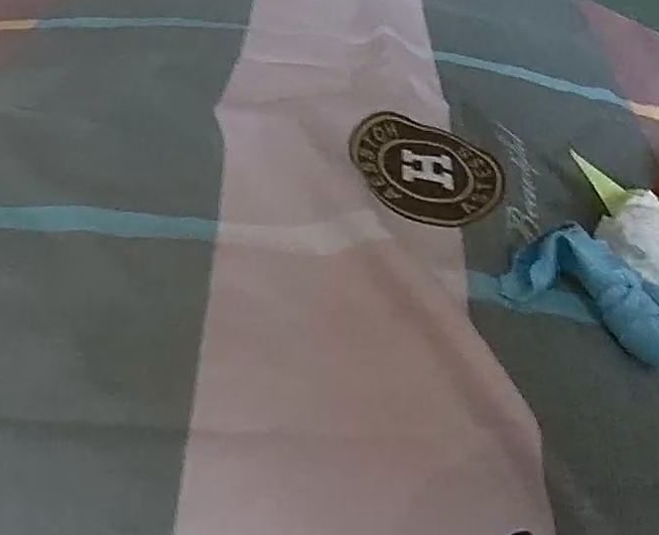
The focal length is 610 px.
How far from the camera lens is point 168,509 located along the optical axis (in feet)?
0.592

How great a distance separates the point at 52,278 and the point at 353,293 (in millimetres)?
126

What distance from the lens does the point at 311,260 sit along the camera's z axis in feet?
0.847

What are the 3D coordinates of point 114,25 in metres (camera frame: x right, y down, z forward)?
(-0.141, -0.174, 0.384)

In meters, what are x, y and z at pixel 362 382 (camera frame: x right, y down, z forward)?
(0.013, 0.042, 0.222)

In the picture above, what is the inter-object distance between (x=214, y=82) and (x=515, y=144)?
176 millimetres

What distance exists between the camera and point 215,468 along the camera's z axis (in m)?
0.193

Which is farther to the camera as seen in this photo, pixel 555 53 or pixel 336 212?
pixel 555 53

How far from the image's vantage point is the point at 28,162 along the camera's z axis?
28.2 cm

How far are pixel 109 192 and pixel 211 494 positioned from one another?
0.508 ft

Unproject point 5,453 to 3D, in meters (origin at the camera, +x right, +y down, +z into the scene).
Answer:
(-0.112, 0.062, 0.183)

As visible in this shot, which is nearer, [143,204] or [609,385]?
[609,385]

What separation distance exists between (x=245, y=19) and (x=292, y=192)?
7.42 inches

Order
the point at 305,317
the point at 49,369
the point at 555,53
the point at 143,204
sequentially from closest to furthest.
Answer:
1. the point at 49,369
2. the point at 305,317
3. the point at 143,204
4. the point at 555,53

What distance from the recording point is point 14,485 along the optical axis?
17.6 cm

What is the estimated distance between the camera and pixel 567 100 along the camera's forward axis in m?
0.391

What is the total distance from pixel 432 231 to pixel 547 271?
56 mm

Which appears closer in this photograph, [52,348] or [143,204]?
[52,348]

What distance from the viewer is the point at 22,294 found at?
0.751 ft

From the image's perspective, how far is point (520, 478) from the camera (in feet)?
0.672

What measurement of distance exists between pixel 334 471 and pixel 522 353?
97mm

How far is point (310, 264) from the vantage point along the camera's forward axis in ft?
0.841

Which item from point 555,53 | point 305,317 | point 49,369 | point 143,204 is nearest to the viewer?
point 49,369
